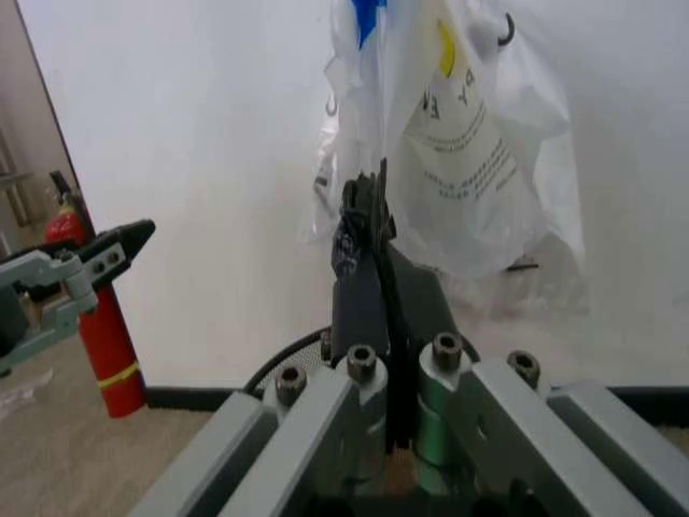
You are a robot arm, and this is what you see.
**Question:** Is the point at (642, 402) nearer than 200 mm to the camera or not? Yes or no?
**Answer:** No

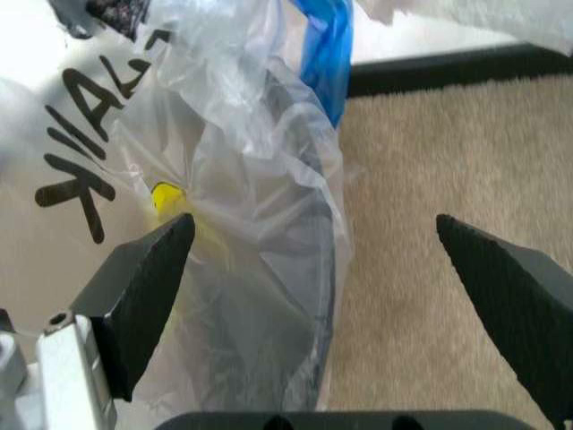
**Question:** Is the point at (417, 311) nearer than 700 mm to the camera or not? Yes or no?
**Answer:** Yes

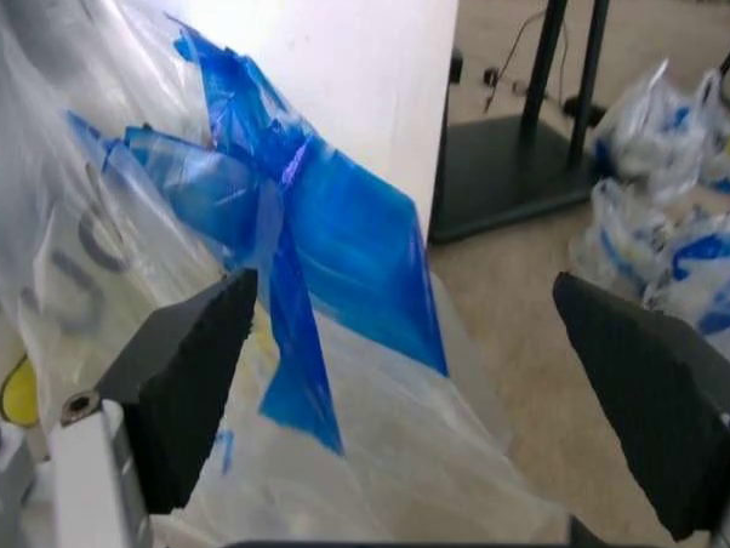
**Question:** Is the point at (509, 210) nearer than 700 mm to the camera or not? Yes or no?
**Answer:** No

